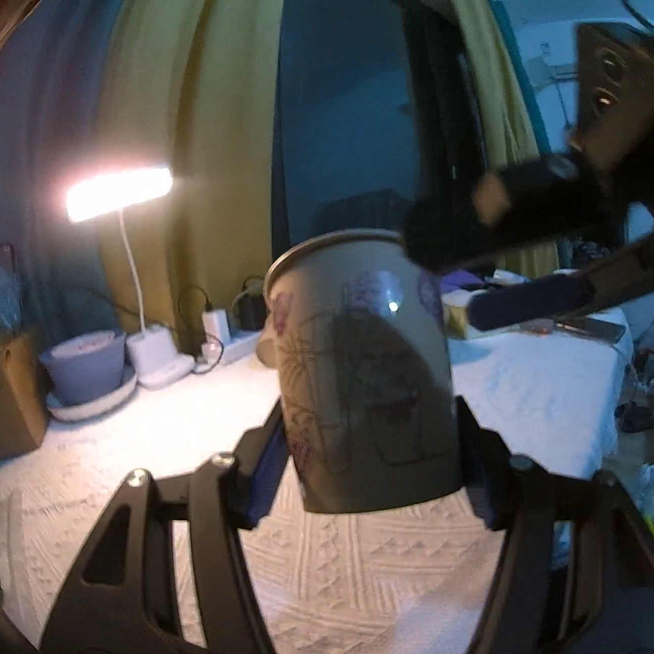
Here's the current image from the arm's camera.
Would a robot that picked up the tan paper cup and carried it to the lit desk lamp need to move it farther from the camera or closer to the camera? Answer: farther
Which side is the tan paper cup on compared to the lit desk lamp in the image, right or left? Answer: right
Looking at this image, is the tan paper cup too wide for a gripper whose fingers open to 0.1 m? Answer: No
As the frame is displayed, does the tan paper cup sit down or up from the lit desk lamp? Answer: down
